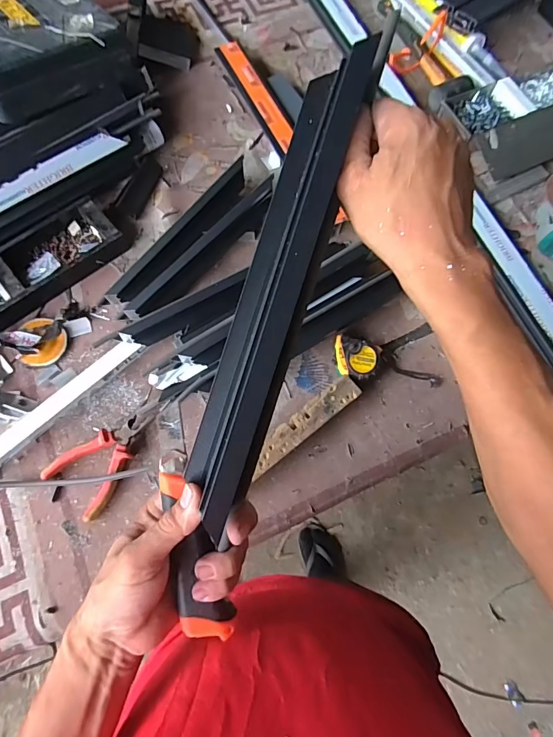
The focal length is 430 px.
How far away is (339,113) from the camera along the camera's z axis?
0.264m

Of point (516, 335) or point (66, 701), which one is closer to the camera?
point (516, 335)

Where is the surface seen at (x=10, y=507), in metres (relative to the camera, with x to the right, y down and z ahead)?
(-0.368, 0.193, 0.593)

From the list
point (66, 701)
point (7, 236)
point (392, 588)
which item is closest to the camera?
point (66, 701)

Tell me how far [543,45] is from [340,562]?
1.303 m

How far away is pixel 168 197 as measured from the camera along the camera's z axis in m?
0.761

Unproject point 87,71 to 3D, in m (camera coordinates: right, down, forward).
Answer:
(-0.314, -0.494, 0.713)

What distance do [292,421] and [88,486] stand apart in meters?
0.306

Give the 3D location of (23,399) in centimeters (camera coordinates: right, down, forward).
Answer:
(-37.9, 4.7, 64.0)

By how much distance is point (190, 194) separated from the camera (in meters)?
0.766

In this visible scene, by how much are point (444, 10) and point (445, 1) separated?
0.023 meters

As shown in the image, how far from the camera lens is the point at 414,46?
836 millimetres

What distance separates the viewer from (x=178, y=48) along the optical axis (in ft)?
2.764

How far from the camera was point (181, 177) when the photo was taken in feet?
2.570

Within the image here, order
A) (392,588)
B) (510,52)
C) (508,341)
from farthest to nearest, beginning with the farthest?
(392,588) → (510,52) → (508,341)

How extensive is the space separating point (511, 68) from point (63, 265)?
0.935 meters

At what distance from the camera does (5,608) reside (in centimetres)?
54.7

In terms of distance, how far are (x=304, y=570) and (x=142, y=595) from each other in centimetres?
99.8

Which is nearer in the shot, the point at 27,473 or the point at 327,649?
the point at 327,649

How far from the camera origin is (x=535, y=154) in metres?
0.773

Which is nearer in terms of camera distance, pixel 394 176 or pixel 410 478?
pixel 394 176

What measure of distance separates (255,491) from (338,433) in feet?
0.495

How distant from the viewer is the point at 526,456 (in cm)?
25.8
